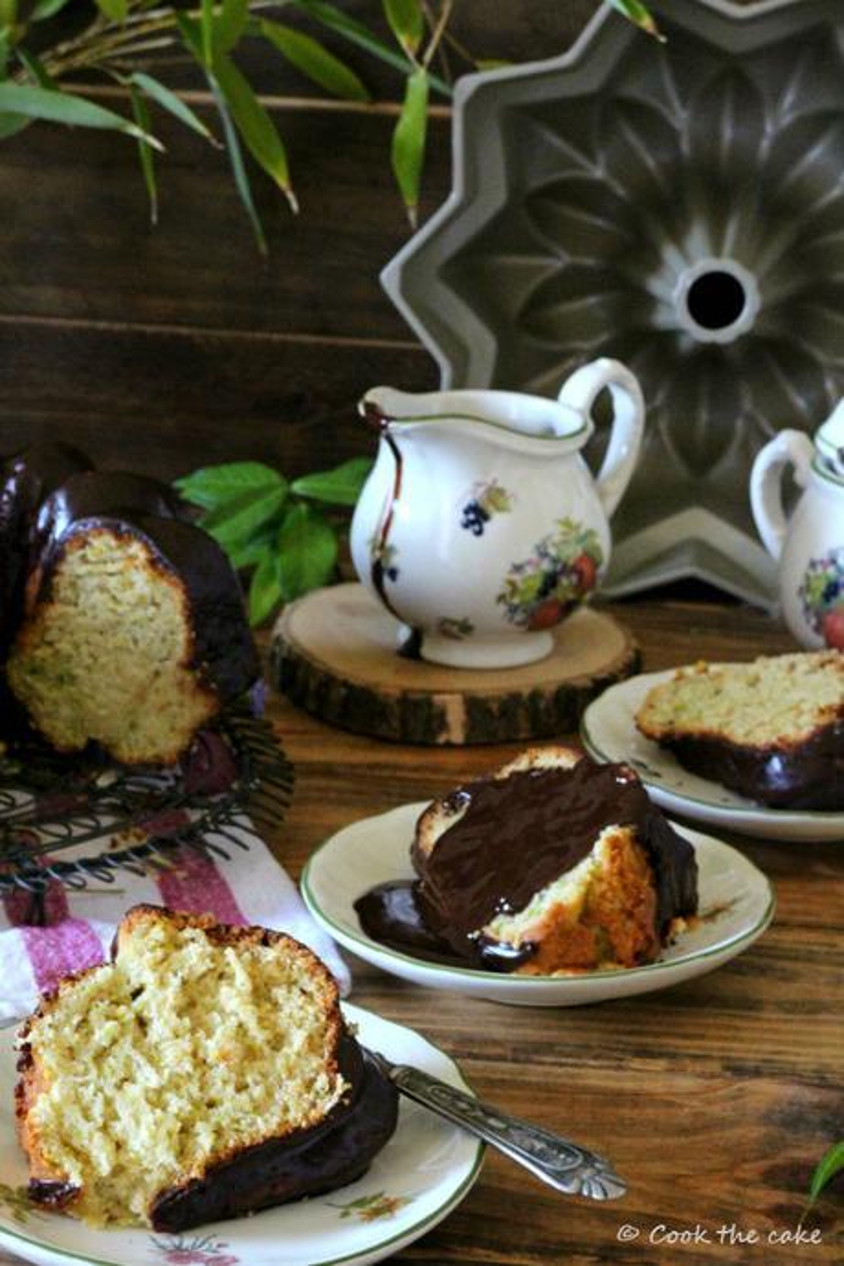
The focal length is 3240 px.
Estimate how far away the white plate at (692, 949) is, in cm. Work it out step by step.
Edges: (300, 890), (767, 928)
Actual size ≈ 15.0 cm
Size in the image = √((767 - 300)² + (928 - 890)²) = 469 px
Depth = focal length · actual size / size in the image = 3240 · 15.0 / 469 = 103.6 cm
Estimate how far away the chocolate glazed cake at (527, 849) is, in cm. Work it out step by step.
Edges: (357, 898), (698, 898)
Actual size ≈ 10.7 cm
Size in the image = 698 - 357 = 341 px
Depth = focal length · actual size / size in the image = 3240 · 10.7 / 341 = 101.7 cm
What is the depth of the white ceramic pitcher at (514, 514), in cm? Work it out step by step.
Edges: (497, 390), (497, 669)
Actual size ≈ 10.7 cm
Size in the image = 669 - 390 = 279 px
Depth = focal length · actual size / size in the image = 3240 · 10.7 / 279 = 124.3 cm
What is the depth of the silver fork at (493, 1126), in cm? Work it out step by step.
Edges: (368, 1057), (620, 1179)
Actual size ≈ 7.8 cm
Size in the image = √((620 - 368)² + (1179 - 1057)²) = 280 px
Depth = focal length · actual size / size in the image = 3240 · 7.8 / 280 = 90.3 cm
